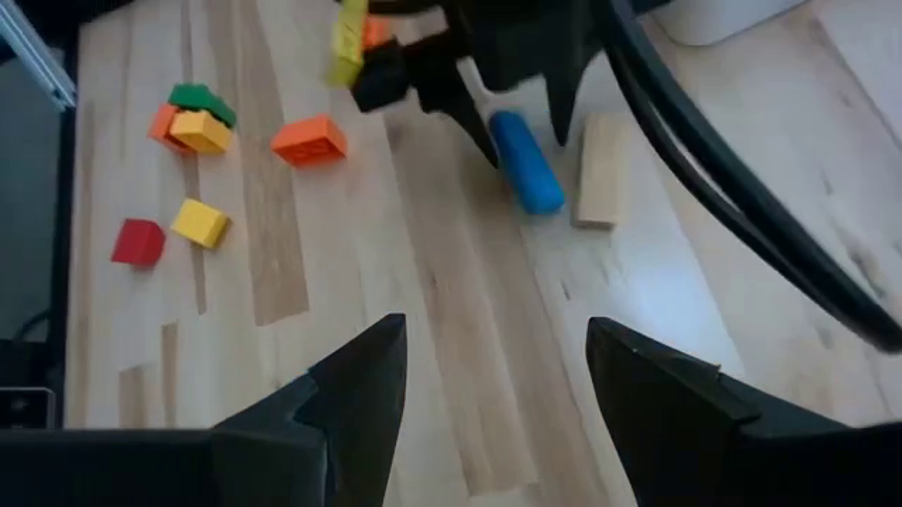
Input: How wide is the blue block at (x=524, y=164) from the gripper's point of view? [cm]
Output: Close to 2.7 cm.
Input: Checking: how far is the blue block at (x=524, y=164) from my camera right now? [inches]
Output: Approximately 11.9 in.
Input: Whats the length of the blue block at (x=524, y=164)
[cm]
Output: It's about 8.1 cm long.
